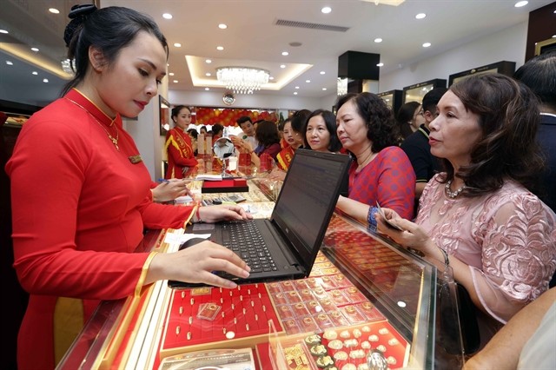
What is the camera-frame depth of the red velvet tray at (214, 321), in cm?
64.4
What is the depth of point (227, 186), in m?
2.203
